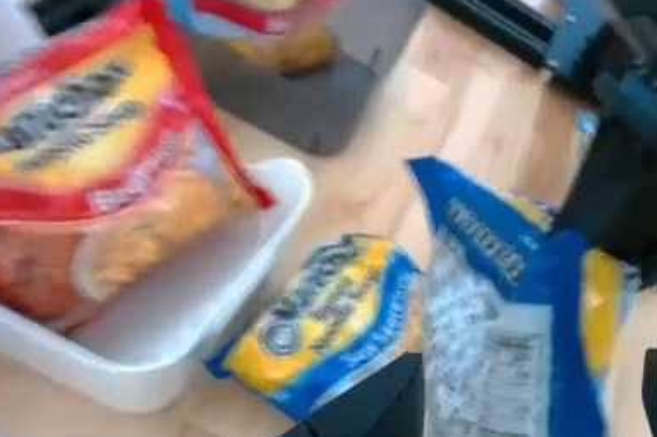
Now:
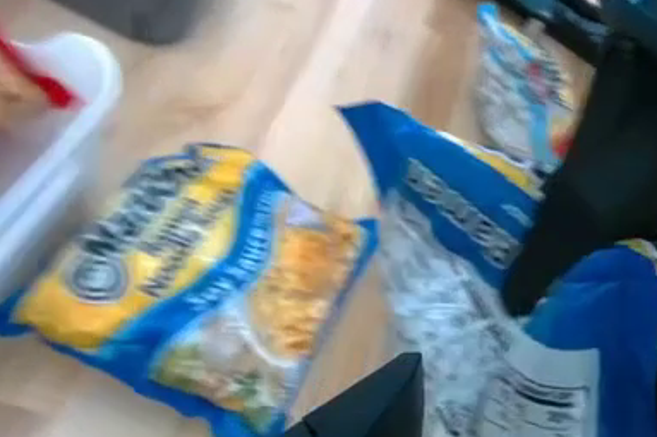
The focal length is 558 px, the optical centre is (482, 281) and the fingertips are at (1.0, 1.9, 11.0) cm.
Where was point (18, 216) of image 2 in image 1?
[235, 292]
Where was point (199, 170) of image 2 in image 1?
[356, 256]
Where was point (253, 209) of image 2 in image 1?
[393, 287]
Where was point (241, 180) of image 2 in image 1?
[385, 264]
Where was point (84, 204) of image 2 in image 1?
[279, 284]
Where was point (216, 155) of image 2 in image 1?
[368, 243]
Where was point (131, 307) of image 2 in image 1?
[303, 361]
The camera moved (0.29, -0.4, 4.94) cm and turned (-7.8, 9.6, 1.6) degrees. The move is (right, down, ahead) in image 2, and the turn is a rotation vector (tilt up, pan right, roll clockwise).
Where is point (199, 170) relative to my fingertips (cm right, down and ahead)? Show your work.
Match in image 1: (356, 256)
Lens distortion: small
With the camera's turn undone = (356, 256) rotated by (7.8, -9.6, -1.6) degrees = (248, 180)
Parallax in x = 248 − 199 = 49 px
Pixels from centre = 248 − 482 = -234 px
Depth = (focal length × move right − pixels from centre × move ahead) ÷ parallax = (558 × 0.29 − (-234) × 4.94) ÷ 49 = (161.82 − (-1155.96)) ÷ 49 = 1317.78 ÷ 49 = 26.9 cm
Right of the camera = (x − centre x) × depth ÷ focal length = (199 − 482) × 26.9 ÷ 558 = -13.6 cm
Down from the camera = (y − centre y) × depth ÷ focal length = (170 − 281) × 26.9 ÷ 558 = -5.4 cm
From the fingertips = (right, down, depth) − fingertips = (-13.6, -5.4, 26.9) − (1.0, 1.9, 11.0) = (-14.6, -7.3, 15.9) cm
Is that point where the fingertips would close? no
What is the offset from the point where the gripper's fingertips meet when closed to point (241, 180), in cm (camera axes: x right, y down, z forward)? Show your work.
Match in image 1: (385, 264)
Lens distortion: small
With the camera's turn undone = (385, 264) rotated by (7.8, -9.6, -1.6) degrees = (281, 189)
Parallax in x = 281 − 241 = 40 px
Pixels from centre = 281 − 482 = -201 px
Depth = (focal length × move right − pixels from centre × move ahead) ÷ parallax = (558 × 0.29 − (-201) × 4.94) ÷ 40 = (161.82 − (-992.94)) ÷ 40 = 1154.76 ÷ 40 = 28.9 cm
Right of the camera = (x − centre x) × depth ÷ focal length = (241 − 482) × 28.9 ÷ 558 = -12.5 cm
Down from the camera = (y − centre y) × depth ÷ focal length = (180 − 281) × 28.9 ÷ 558 = -5.2 cm
From the fingertips = (right, down, depth) − fingertips = (-12.5, -5.2, 28.9) − (1.0, 1.9, 11.0) = (-13.5, -7.1, 17.9) cm
Is that point where the fingertips would close? no
